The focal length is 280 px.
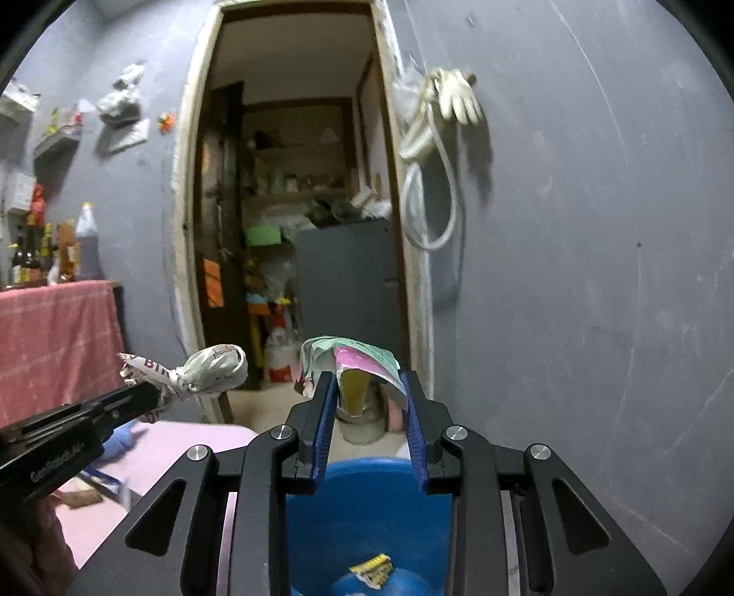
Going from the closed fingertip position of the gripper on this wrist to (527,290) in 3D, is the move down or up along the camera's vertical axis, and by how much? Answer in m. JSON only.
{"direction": "up", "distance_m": 0.070}

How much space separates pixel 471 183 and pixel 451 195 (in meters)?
0.107

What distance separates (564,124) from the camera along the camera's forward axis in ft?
1.103

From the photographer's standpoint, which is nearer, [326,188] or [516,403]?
[516,403]

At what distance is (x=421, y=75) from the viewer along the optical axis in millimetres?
716

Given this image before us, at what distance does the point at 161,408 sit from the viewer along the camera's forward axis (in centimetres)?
14.1

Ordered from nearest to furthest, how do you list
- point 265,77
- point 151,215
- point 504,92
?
point 504,92, point 151,215, point 265,77

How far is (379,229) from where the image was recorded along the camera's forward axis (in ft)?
3.982

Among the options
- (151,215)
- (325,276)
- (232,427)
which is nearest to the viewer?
(232,427)

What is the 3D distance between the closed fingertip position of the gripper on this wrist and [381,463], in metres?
0.312

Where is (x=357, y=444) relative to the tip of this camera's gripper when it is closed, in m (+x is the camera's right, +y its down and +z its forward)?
(-0.026, 0.520, 0.906)

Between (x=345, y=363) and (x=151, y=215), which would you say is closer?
(x=345, y=363)

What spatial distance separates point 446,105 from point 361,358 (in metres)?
0.673

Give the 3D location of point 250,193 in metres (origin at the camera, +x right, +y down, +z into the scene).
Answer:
(-0.843, -0.832, 1.857)

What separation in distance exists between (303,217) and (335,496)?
1888 millimetres

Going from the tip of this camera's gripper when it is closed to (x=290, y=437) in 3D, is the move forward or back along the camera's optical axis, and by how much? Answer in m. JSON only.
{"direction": "back", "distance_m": 0.055}

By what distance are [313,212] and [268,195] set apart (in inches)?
27.88

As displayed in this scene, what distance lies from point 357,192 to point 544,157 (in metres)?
1.697

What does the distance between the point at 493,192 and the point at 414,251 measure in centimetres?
31.5

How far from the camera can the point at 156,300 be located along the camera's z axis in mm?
689

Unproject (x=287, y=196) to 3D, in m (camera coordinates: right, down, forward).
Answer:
(-0.563, -0.806, 1.928)

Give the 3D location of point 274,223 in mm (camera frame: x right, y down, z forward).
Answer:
(-641, -587, 1896)

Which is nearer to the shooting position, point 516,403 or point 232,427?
point 232,427

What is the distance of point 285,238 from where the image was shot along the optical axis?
6.142ft

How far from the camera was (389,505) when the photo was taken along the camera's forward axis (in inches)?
14.07

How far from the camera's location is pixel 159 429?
323 millimetres

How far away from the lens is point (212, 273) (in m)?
1.431
